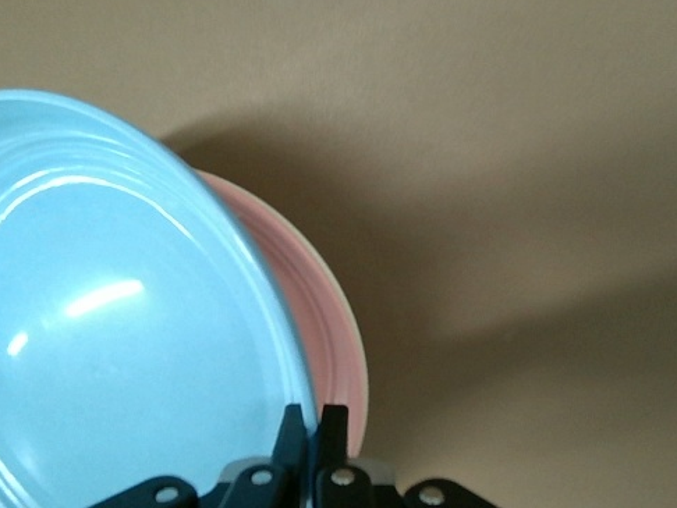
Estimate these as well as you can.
The spot at pixel (623, 201) — depth?
(a) 53.6 cm
(b) 34.3 cm
(c) 21.9 cm

(c)

Could you estimate how far the spot at pixel (660, 379) is from the camera?
(a) 103.2 cm
(b) 48.7 cm
(c) 218.9 cm
(d) 22.9 cm

(d)

So how far away from us is the spot at pixel (323, 42) in this picture?
(a) 23.5 cm
(b) 14.1 cm
(c) 64.9 cm
(d) 39.0 cm

(a)

I want to know how far the spot at pixel (261, 31) is from the camera.
(a) 14.0 cm
(b) 24.0 cm
(c) 8.1 cm

(b)

From the camera, how far is the spot at pixel (608, 137)?
(a) 40.4 cm
(b) 21.6 cm

(b)

Would the spot at pixel (429, 471) be more than 20 cm from the camera in this shot?
(a) No
(b) Yes

(b)

Tell me if the spot at pixel (557, 7) is beyond 9 cm from the camera.
(a) No
(b) Yes

(b)

What's the distance between the spot at pixel (608, 137) and the spot at pixel (623, 201)?
(a) 0.3 cm
(b) 1.3 cm
(c) 2.7 cm
(d) 0.6 cm

(c)

